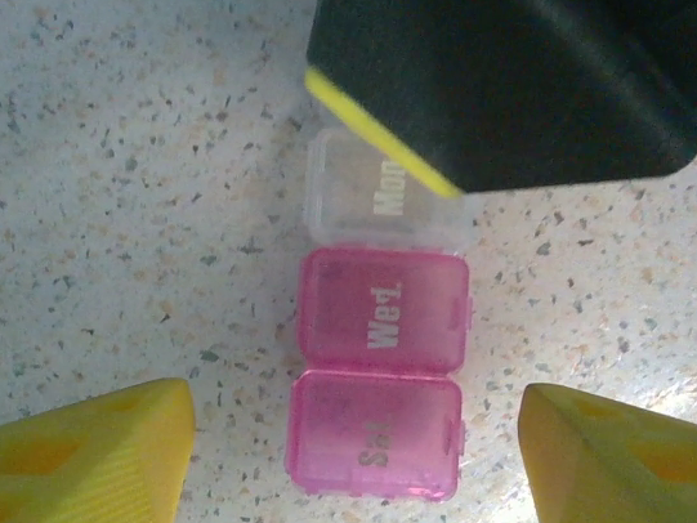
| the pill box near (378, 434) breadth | 28 mm |
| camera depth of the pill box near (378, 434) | 116 mm |
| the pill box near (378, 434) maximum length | 41 mm |
